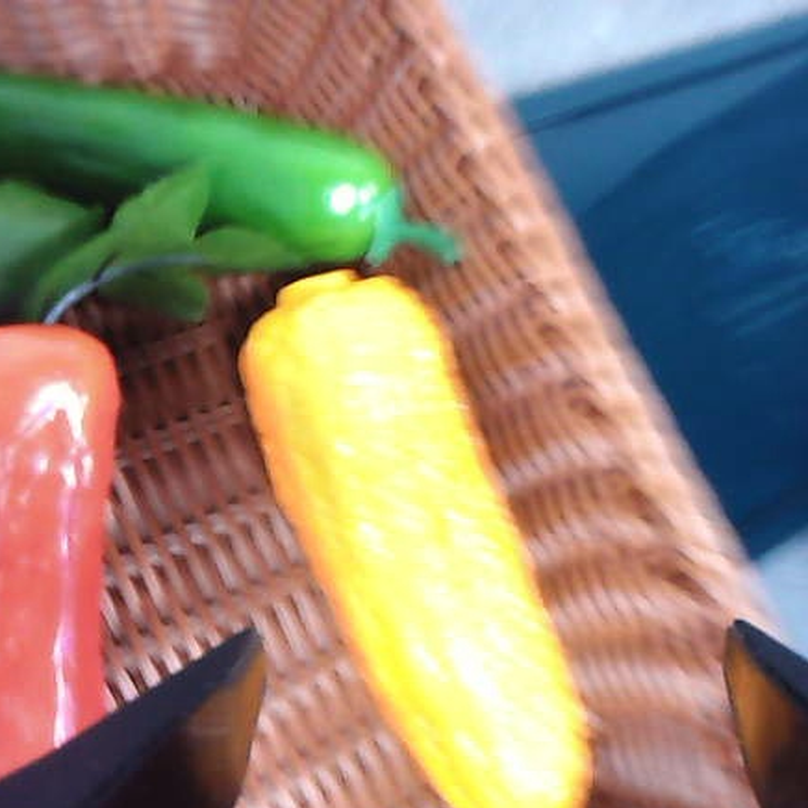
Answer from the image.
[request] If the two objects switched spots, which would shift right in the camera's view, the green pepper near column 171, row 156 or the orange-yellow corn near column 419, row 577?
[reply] The green pepper
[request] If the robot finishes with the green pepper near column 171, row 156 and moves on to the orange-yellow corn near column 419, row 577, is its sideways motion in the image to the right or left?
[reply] Right
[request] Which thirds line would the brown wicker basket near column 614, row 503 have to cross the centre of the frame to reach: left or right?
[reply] Left
